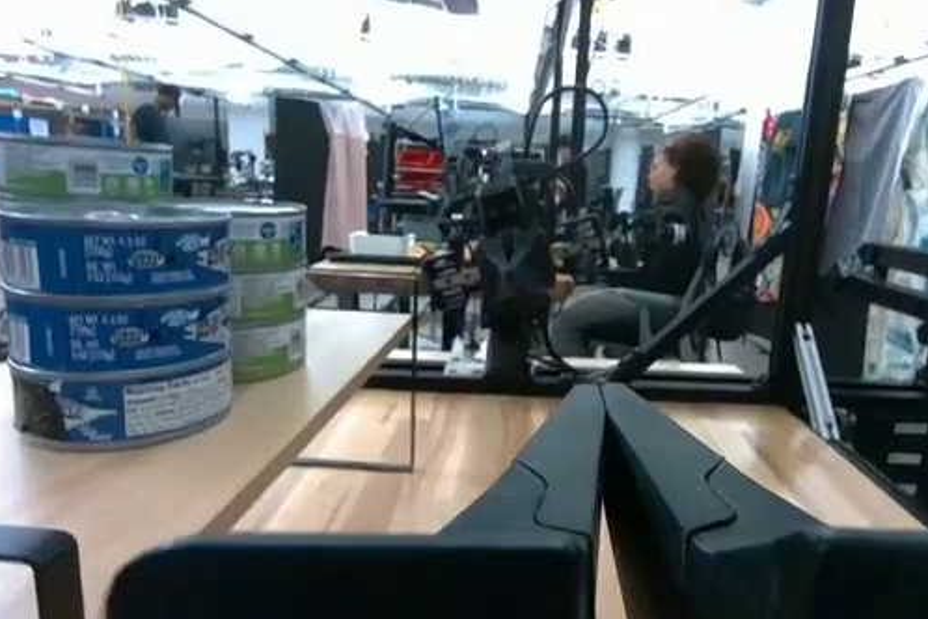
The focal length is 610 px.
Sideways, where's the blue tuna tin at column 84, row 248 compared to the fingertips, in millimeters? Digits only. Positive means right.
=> -190
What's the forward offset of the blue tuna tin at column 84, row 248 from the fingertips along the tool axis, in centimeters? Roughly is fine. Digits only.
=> 13
